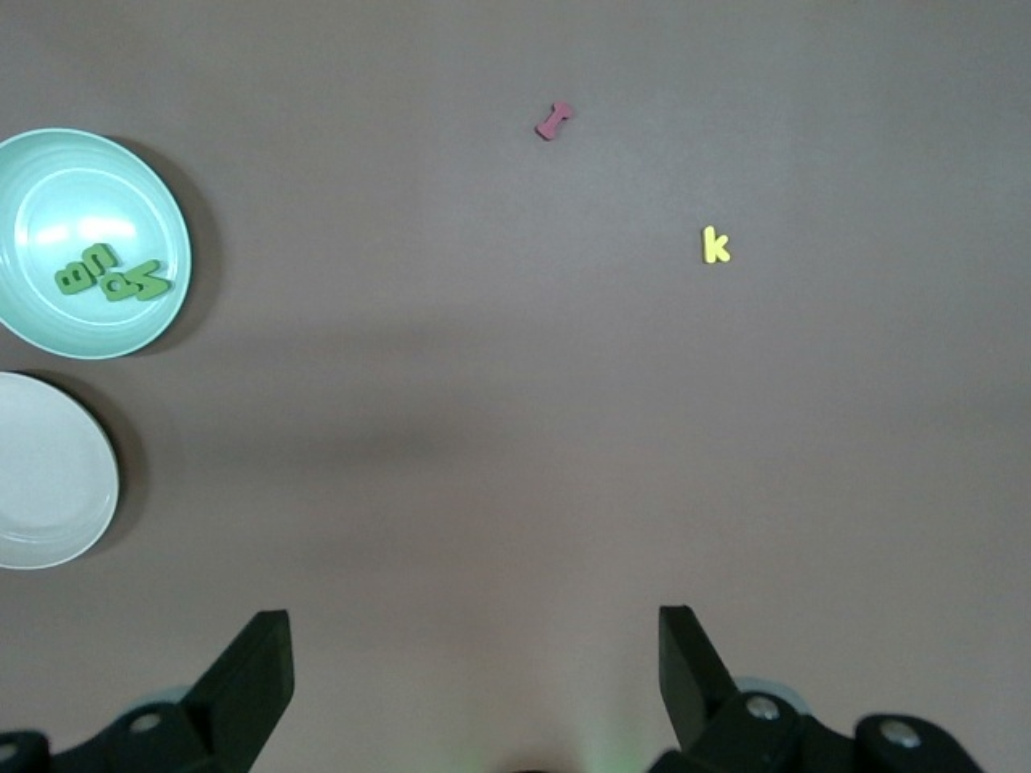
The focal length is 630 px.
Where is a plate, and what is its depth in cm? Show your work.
Position in the image: (76, 194)
Endpoints: (95, 136), (95, 358)
Apparent size = 358 − 136 = 222 px
Actual size ≈ 19.4 cm
Depth = focal length × actual size ÷ apparent size = 630 × 19.4 ÷ 222 = 55.1 cm
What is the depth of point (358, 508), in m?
0.63
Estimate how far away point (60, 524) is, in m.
0.61
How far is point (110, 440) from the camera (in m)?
0.61
